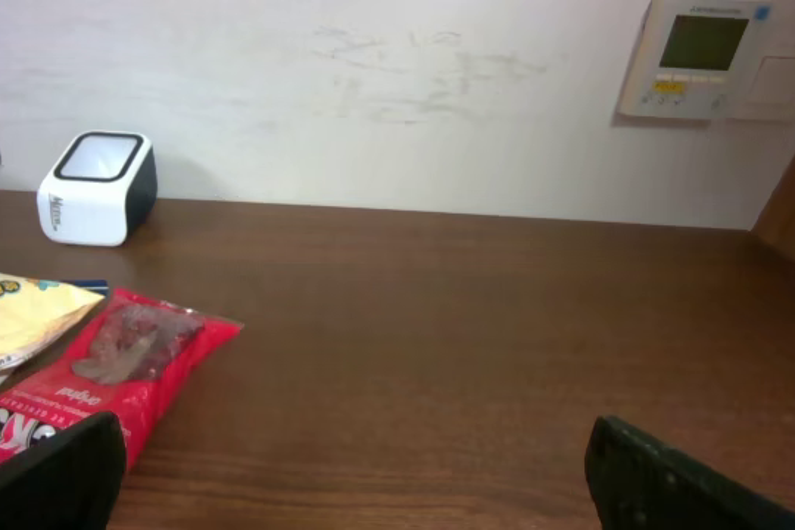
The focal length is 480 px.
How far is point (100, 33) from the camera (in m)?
0.528
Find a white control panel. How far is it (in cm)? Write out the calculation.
Location: (707, 58)
Endpoints: (634, 55), (759, 62)
Size in pixels = sqrt((759 - 634)^2 + (62 - 55)^2) = 125 px
Physical size: about 14.7 cm
Distance from the camera = focal length * physical size / size in pixels = 480 * 14.7 / 125 = 56.4 cm
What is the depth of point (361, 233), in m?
0.570
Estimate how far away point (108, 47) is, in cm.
53.5
